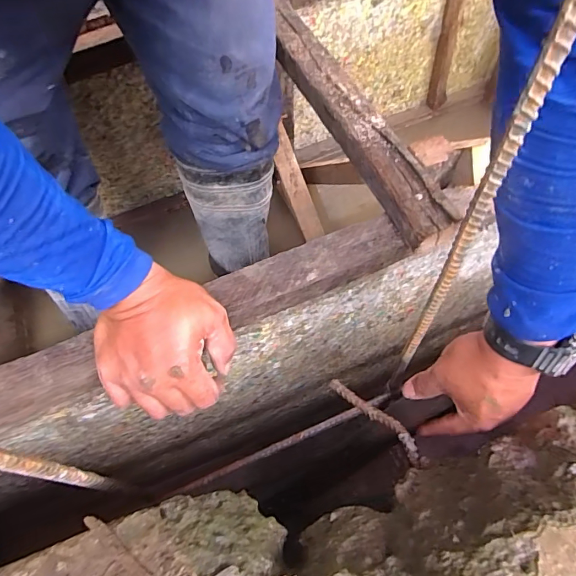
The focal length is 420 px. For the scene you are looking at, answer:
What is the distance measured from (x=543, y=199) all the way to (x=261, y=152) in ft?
1.428

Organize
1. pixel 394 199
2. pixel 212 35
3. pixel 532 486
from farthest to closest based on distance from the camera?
pixel 212 35 > pixel 394 199 > pixel 532 486

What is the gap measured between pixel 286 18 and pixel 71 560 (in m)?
0.641

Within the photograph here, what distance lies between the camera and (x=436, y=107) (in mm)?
1107

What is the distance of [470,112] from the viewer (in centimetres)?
111.1

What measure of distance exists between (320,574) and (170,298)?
0.785 ft

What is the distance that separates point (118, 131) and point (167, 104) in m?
0.357

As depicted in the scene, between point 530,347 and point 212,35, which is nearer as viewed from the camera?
point 530,347

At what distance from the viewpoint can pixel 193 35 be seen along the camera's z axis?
1.509 ft

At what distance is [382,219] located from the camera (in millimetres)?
441

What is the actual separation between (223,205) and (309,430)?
40.0 cm

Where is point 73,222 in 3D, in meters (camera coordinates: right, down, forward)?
(-0.157, -0.048, 0.320)

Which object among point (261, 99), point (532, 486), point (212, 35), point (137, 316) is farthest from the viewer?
point (261, 99)

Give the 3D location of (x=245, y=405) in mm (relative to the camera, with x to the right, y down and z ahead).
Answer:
(-60, 169, 608)

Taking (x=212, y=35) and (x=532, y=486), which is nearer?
(x=532, y=486)

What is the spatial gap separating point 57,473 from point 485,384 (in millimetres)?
328

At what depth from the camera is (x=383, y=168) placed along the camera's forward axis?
0.434m

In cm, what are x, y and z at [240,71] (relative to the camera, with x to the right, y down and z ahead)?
(-5.5, -25.7, 51.1)

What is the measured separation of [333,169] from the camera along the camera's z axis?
78.5 cm

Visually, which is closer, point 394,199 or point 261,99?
point 394,199

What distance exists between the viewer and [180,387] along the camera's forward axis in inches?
14.15

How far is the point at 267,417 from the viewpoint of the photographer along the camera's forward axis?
68.7 cm

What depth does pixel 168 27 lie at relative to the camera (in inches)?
17.85
